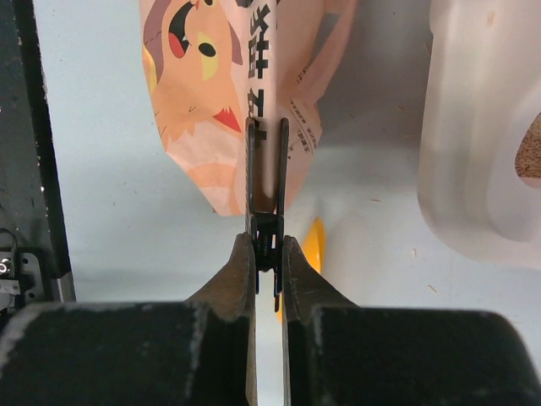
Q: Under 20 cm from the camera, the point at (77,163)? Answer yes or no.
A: no
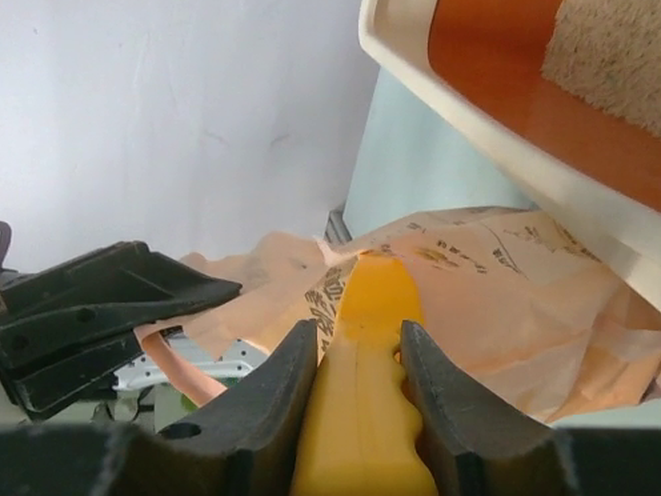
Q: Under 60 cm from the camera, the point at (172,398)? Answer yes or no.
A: no
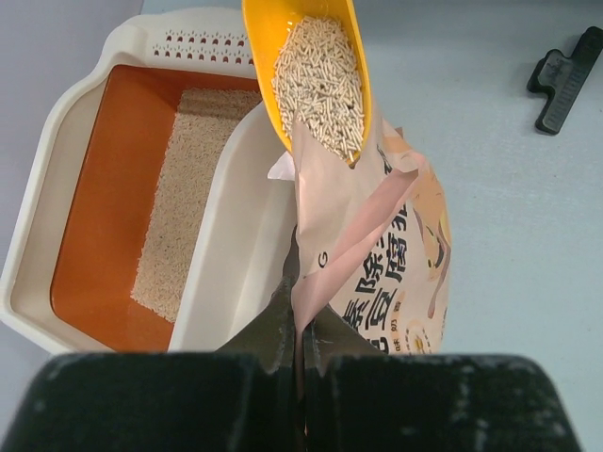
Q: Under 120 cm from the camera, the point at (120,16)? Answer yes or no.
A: yes
